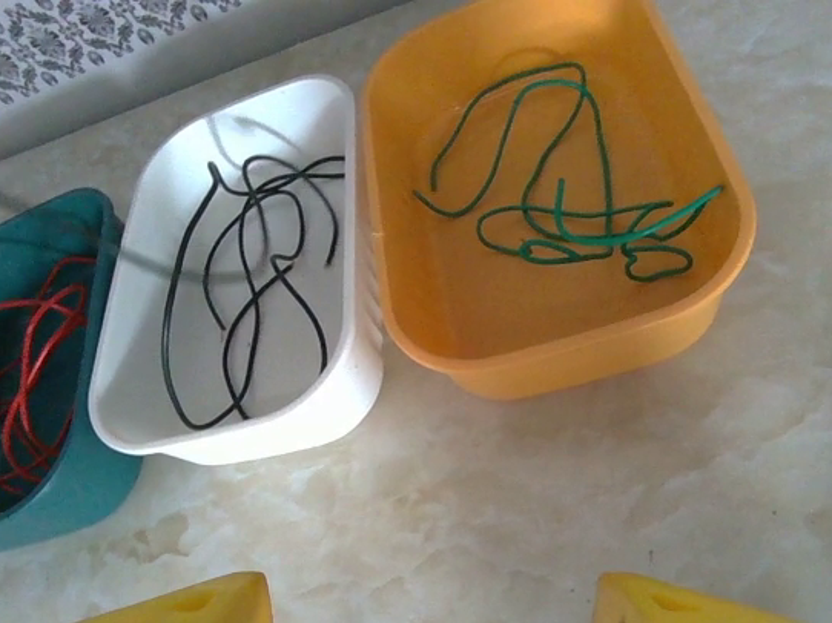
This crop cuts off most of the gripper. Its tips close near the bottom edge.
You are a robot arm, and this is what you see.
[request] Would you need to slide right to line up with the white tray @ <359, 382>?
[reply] nope
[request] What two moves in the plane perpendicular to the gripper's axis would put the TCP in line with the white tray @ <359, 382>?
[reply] It's 1.4 inches to the left and 2.6 inches down.
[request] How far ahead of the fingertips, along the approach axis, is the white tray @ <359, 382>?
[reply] 8.2 inches in the pointing direction.
